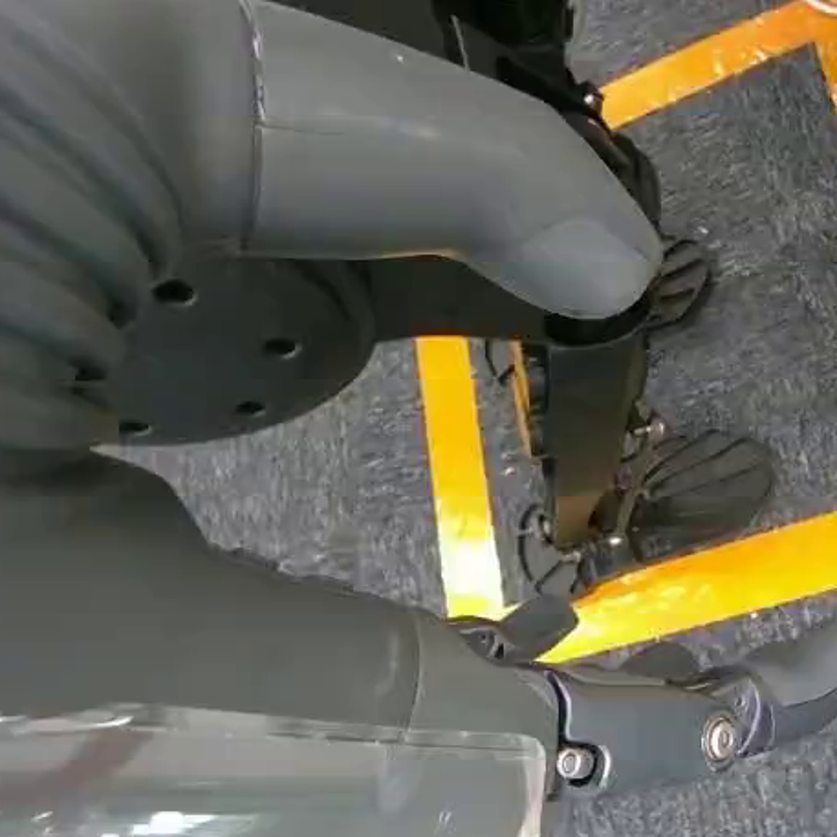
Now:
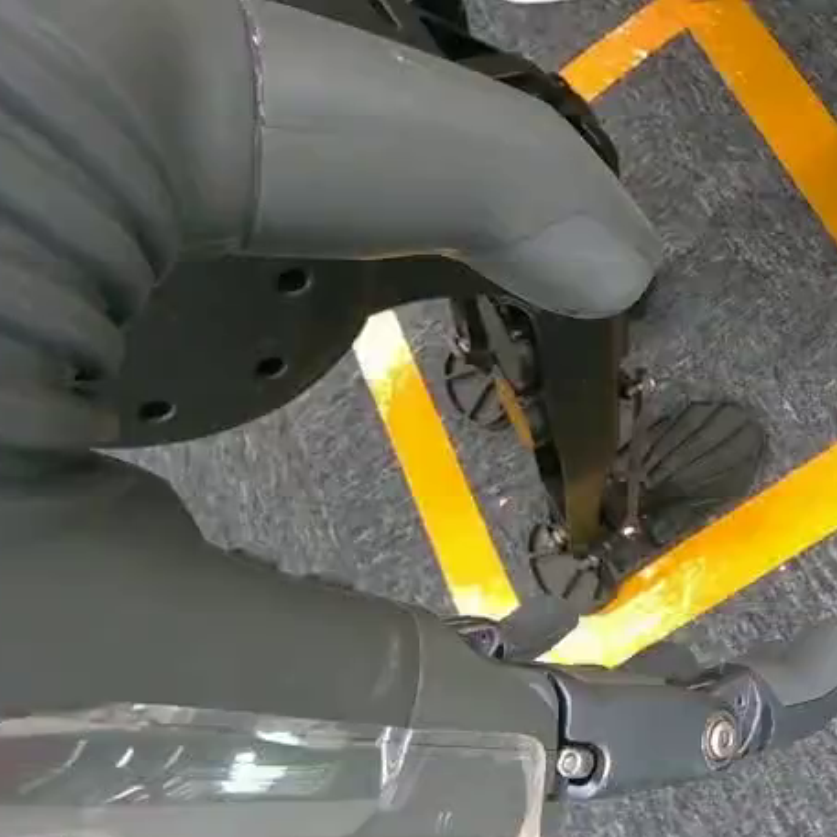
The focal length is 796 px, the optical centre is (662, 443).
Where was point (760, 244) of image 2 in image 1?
[824, 287]
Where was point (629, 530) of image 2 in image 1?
[615, 540]
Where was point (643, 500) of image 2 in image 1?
[638, 513]
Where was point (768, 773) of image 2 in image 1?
[685, 805]
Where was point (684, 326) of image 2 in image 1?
[726, 349]
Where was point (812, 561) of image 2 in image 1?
[783, 617]
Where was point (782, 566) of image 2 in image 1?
[754, 614]
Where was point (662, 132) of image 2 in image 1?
[759, 144]
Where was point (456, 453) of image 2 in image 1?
[478, 409]
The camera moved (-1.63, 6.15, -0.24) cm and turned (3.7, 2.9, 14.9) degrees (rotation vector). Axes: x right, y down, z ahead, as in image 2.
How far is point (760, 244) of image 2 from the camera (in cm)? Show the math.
Match in image 1: (824, 287)
Lens distortion: small
Without the rotation = (824, 287) rotated by (-3.7, -2.9, -14.9) degrees = (743, 310)
Parallax in y = 310 - 244 = 66 px
Pixels from centre = 310 - 443 = -133 px
Depth = (focal length * move down - pixels from centre * move ahead) / parallax = (796 * 6.15 - (-133) * (-0.24)) / 66 = (4895.4 - 31.92) / 66 = 4863.48 / 66 = 73.7 cm
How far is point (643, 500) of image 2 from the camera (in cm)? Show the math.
Match in image 1: (638, 513)
Lens distortion: small
Without the rotation = (638, 513) rotated by (-3.7, -2.9, -14.9) degrees = (623, 574)
Parallax in y = 574 - 500 = 74 px
Pixels from centre = 574 - 443 = 131 px
Depth = (focal length * move down - pixels from centre * move ahead) / parallax = (796 * 6.15 - 131 * (-0.24)) / 74 = (4895.4 - (-31.44)) / 74 = 4926.84 / 74 = 66.6 cm
